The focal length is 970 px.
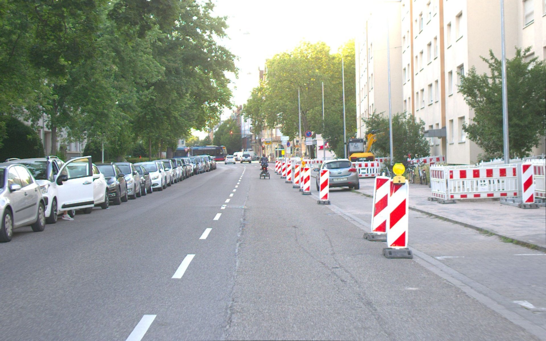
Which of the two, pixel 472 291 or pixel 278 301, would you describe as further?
pixel 472 291

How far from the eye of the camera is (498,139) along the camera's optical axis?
42.9 metres

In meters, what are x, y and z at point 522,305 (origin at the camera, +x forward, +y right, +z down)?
(10.19, 2.62, 1.44)

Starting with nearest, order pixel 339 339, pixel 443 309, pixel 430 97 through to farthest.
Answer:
pixel 339 339 < pixel 443 309 < pixel 430 97

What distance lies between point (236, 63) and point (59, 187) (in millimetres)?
50181

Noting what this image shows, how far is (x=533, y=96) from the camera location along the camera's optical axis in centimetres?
3441

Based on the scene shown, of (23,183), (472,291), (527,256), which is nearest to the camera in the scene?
(472,291)

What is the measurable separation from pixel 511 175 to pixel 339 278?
1815cm

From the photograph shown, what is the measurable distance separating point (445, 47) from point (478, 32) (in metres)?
13.9

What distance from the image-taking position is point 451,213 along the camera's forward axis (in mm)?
25002

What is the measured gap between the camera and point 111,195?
29650mm

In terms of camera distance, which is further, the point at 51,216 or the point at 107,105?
the point at 107,105

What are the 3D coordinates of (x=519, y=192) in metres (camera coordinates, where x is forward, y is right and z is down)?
(29.40, 7.49, 0.77)

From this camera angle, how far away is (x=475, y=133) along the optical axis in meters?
50.2

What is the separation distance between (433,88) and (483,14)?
2000 cm

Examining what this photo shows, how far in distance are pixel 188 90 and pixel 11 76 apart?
4062cm

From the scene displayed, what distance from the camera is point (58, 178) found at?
938 inches

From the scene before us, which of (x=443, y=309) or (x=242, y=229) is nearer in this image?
(x=443, y=309)

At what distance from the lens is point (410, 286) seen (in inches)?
462

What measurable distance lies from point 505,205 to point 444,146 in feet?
116

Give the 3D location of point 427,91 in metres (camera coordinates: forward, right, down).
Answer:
(72.53, 11.63, -5.60)

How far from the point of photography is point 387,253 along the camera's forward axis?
15.8m

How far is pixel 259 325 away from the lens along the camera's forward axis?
358 inches
